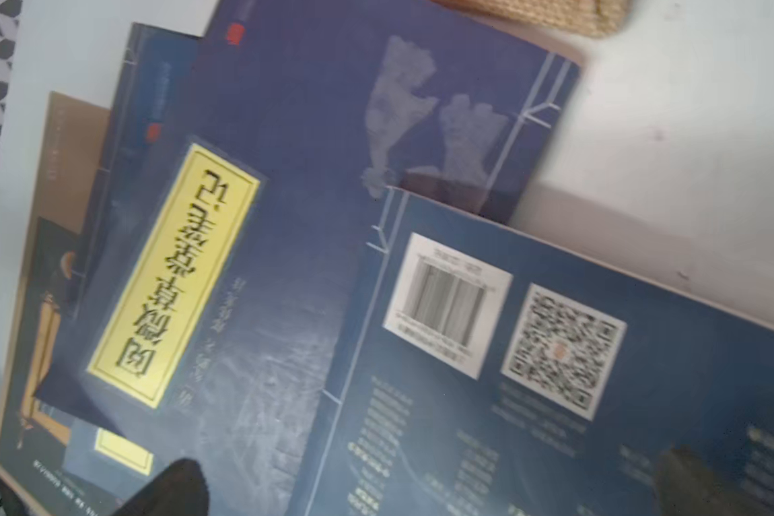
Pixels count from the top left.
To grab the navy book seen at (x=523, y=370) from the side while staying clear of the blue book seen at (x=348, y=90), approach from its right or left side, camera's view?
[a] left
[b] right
[b]
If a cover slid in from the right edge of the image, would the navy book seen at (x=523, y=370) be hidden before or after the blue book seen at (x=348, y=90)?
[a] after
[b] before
[b]
